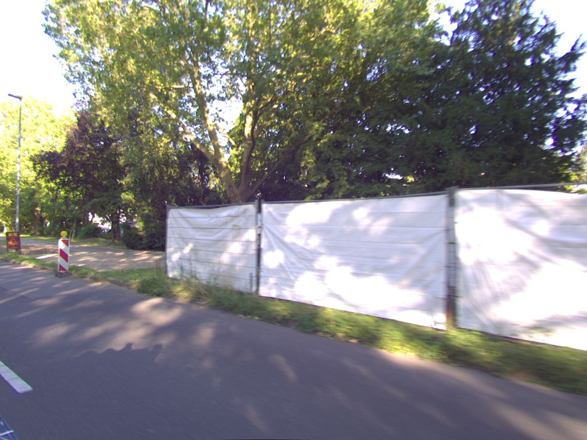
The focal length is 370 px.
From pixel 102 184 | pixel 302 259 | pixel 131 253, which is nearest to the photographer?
pixel 302 259

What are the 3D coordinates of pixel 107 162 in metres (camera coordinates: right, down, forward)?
(-16.18, -4.88, 30.69)

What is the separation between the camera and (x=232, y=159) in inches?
871

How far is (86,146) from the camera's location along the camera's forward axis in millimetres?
30496

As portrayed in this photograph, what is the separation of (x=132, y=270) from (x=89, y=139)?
83.6ft

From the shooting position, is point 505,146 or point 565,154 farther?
point 565,154

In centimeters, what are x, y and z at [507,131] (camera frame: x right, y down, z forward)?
(771, -313, 1383)

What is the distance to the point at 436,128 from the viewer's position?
13456 millimetres

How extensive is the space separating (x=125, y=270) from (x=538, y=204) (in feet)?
31.5

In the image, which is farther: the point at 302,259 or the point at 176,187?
the point at 176,187

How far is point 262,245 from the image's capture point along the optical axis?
23.2ft

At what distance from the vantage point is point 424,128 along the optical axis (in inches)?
505

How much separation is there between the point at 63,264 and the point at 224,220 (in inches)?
275

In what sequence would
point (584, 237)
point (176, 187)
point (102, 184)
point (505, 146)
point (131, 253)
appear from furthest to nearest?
point (102, 184) > point (176, 187) > point (131, 253) > point (505, 146) > point (584, 237)

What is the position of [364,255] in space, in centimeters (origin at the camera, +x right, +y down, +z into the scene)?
(110, 54, 579)

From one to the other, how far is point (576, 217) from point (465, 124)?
10.2 metres

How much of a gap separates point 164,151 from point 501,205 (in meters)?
24.7

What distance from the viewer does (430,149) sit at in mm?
13431

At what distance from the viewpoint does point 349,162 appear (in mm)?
16002

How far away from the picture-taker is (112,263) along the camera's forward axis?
12048 millimetres

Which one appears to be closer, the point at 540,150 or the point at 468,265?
the point at 468,265

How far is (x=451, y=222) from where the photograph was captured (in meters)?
4.97

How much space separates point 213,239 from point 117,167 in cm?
2755
